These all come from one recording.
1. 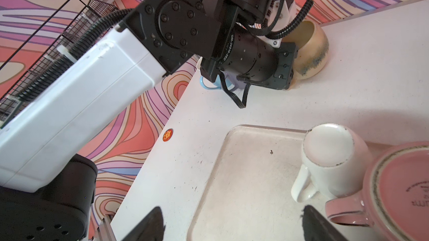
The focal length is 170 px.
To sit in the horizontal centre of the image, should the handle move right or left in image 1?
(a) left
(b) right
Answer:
a
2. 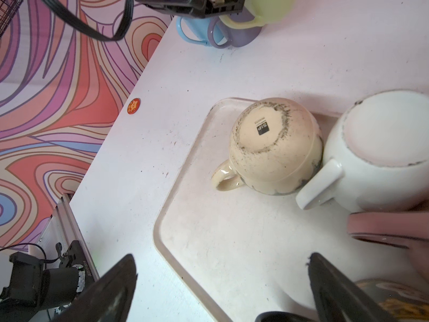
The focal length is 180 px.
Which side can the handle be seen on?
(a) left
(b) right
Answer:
b
